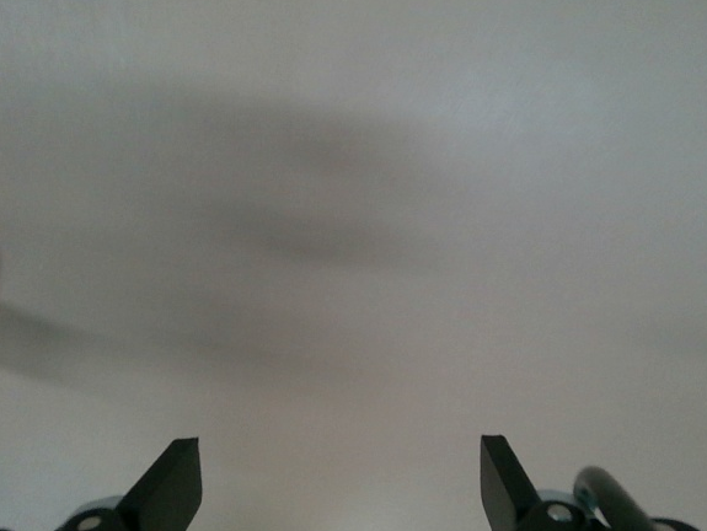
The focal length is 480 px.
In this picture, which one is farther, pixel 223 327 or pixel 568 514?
pixel 223 327

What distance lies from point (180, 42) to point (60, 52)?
11.1 cm

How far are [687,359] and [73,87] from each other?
630mm

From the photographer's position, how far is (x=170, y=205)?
461mm

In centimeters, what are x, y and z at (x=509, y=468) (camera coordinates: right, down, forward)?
(4.1, 5.4, 12.3)

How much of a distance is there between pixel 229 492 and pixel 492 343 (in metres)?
0.350

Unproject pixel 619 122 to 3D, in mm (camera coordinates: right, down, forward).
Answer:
(224, -121, 392)

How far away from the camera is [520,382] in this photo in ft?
1.544

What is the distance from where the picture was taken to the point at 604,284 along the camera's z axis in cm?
43.2

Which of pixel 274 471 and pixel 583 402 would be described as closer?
pixel 583 402

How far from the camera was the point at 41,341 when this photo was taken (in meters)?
0.522

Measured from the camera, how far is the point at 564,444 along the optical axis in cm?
48.5

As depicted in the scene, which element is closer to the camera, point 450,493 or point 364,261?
point 364,261

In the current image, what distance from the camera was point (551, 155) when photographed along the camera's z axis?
406mm

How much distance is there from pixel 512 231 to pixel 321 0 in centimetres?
25.6

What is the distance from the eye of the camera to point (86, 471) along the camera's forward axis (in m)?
0.569

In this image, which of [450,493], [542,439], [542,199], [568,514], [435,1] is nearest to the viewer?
[568,514]

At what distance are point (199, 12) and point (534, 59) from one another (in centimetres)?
28.4

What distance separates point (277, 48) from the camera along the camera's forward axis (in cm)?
40.9

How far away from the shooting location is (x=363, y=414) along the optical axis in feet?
1.648

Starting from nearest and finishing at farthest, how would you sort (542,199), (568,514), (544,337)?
1. (568,514)
2. (542,199)
3. (544,337)

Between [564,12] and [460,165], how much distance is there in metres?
0.144

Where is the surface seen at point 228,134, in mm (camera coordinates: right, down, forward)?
(-113, -118, 435)
